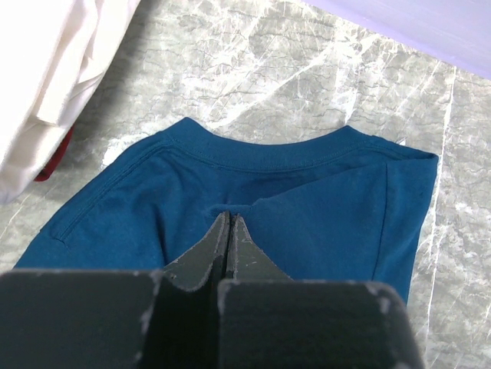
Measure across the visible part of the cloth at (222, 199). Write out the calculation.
True size ≈ 29.0 cm
Edge pixels: (83, 188), (424, 216)
Size in the image = √((424 - 83)² + (216 - 188)²) = 342 px
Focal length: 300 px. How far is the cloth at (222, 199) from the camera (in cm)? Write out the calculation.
Distance = focal length × true size / size in the image = 300 × 29.0 / 342 = 25.4 cm
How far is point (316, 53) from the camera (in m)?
0.266
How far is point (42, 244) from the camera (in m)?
0.232
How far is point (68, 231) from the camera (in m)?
0.233
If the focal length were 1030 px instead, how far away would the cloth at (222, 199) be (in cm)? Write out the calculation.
Distance = focal length × true size / size in the image = 1030 × 29.0 / 342 = 87.3 cm
